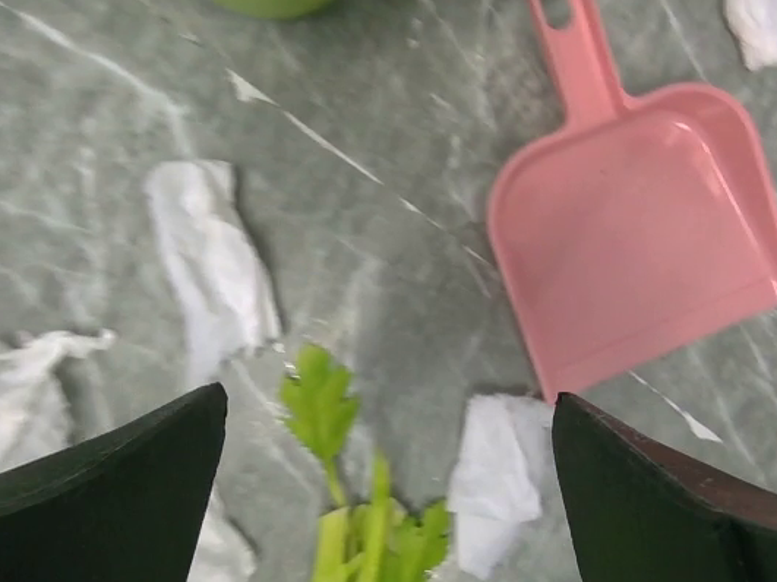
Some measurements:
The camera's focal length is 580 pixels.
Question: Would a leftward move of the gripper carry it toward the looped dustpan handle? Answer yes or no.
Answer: no

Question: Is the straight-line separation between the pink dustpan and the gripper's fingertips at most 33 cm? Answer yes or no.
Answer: yes

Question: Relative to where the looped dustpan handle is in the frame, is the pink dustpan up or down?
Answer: down

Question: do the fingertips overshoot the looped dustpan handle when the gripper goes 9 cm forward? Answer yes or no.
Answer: no

